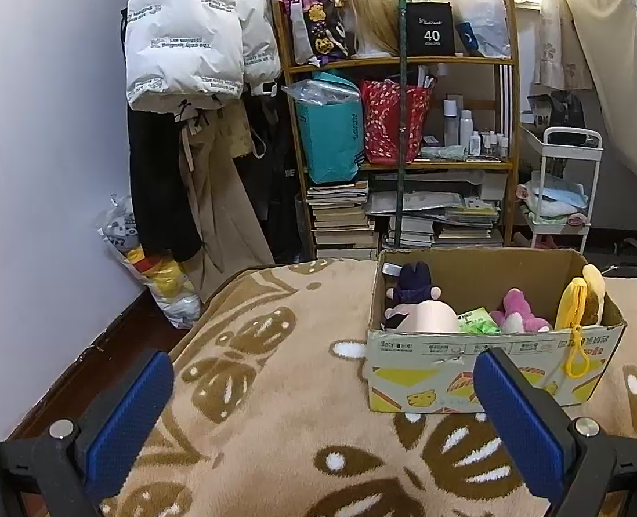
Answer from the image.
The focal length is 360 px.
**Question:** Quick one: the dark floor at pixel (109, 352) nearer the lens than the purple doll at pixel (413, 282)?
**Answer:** no

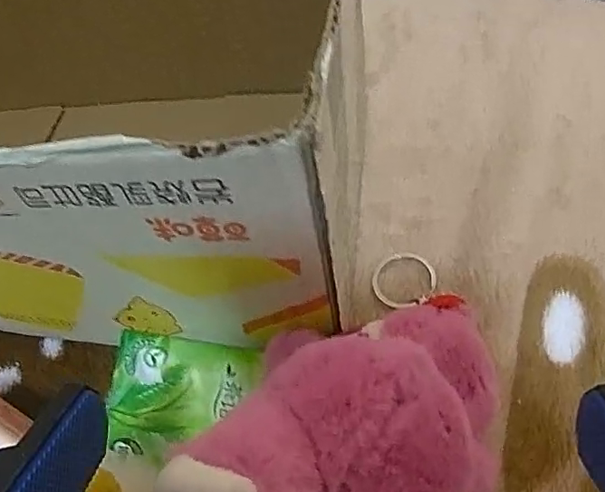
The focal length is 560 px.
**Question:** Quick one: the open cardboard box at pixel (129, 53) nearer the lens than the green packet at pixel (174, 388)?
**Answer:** no

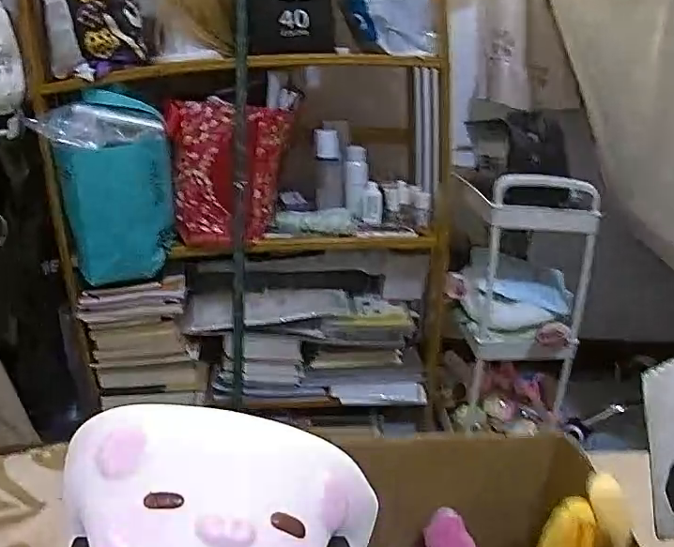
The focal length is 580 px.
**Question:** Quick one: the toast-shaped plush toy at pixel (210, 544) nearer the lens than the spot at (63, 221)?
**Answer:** yes

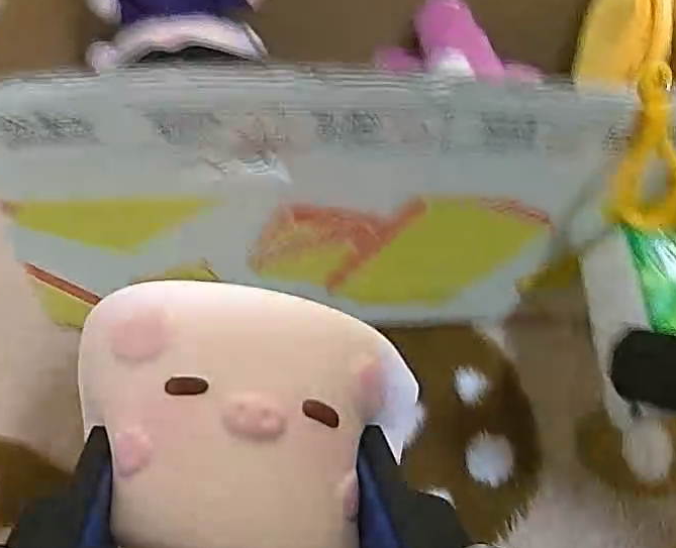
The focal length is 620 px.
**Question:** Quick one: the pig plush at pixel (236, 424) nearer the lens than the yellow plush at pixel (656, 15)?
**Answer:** yes

